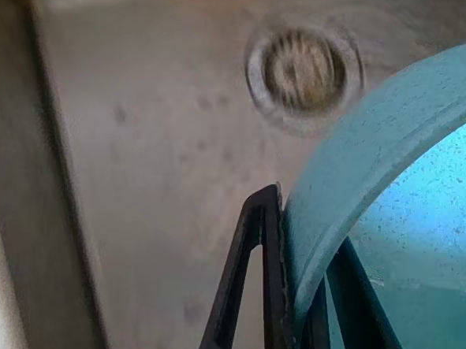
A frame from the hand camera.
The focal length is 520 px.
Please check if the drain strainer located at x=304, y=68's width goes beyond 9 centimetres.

yes

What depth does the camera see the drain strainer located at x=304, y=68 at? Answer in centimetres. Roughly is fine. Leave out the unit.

48

